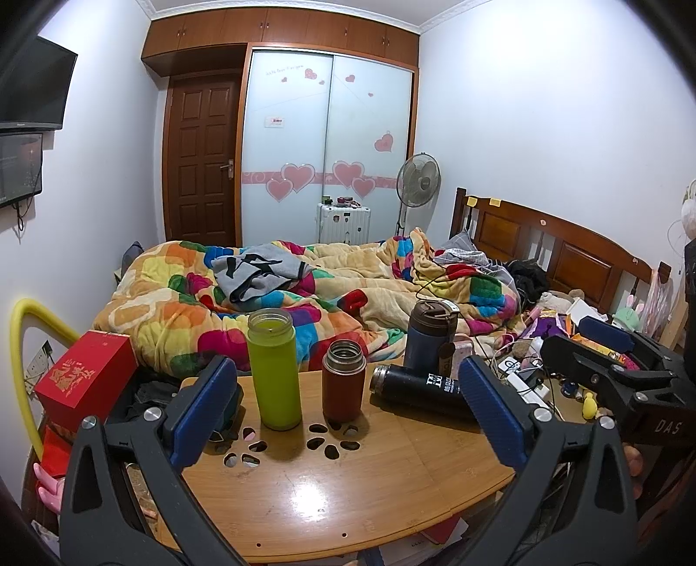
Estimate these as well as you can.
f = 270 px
Report the point-to-point distance between the spot at pixel (168, 108) and the spot at pixel (496, 92). (in cm) Answer in a sentence. -> distance from the spot at pixel (168, 108) to the spot at pixel (496, 92) is roughly 297.8 cm
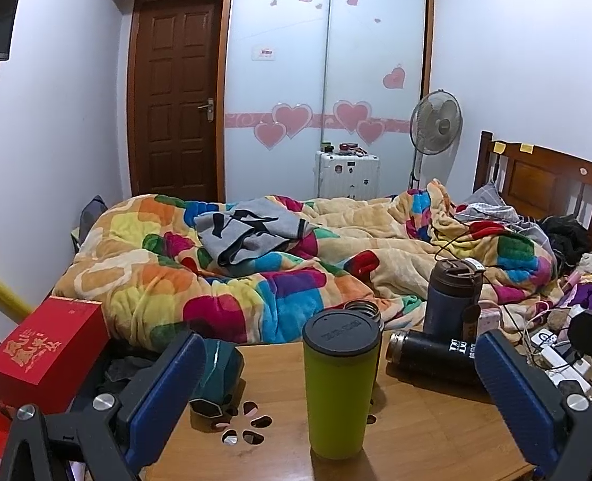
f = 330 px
Report the point-to-point distance between the spot at pixel (205, 174) and the spot at pixel (580, 147). (in cm) Answer in a sentence. -> distance from the spot at pixel (205, 174) to the spot at pixel (580, 147) is roughly 276.8 cm
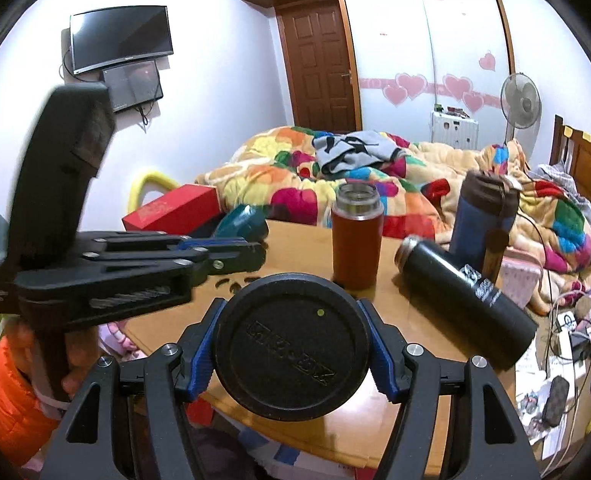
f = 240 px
Report the point-to-point distance between the spot at pixel (258, 43) and the spot at pixel (152, 331). (in cm) Answer in a sentence. -> distance from the spot at pixel (258, 43) to the spot at pixel (152, 331) is roughly 284.8 cm
